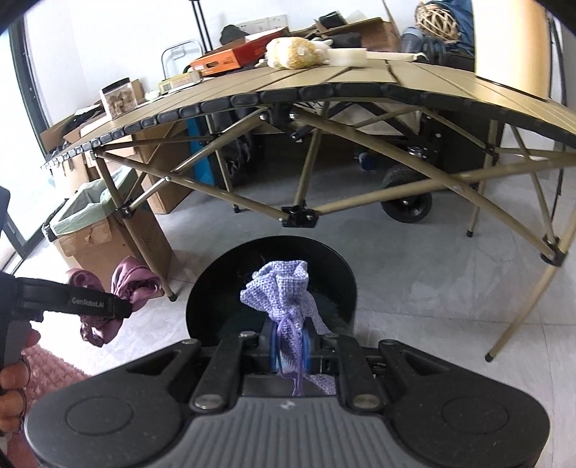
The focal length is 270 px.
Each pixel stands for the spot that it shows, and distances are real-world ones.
distance the spot at (347, 33) to the spot at (247, 274) ... 72.3cm
range to the spot at (347, 33) ... 55.0cm
the spot at (390, 345) → the spot at (514, 291) length ... 74.6cm
sensor-to-spot at (247, 274) distance ... 42.9cm
